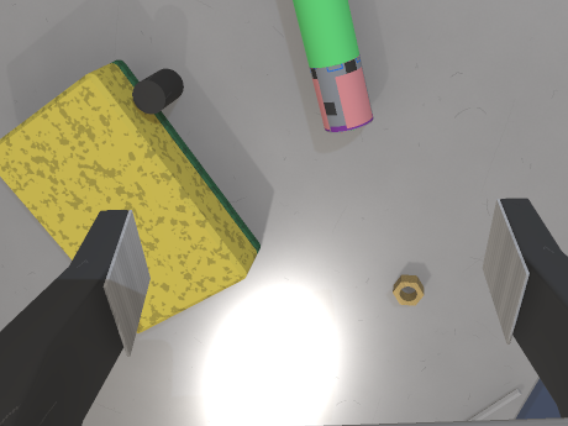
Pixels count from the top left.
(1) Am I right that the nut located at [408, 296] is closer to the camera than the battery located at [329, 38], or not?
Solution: no
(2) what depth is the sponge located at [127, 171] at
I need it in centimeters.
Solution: 26.7 cm
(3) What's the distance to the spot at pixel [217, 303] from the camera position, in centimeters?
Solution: 32.5 cm
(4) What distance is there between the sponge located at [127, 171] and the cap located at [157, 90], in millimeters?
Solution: 37 mm
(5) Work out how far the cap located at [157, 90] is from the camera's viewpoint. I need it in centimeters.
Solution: 25.5 cm
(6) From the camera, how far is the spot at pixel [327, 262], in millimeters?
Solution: 300 mm
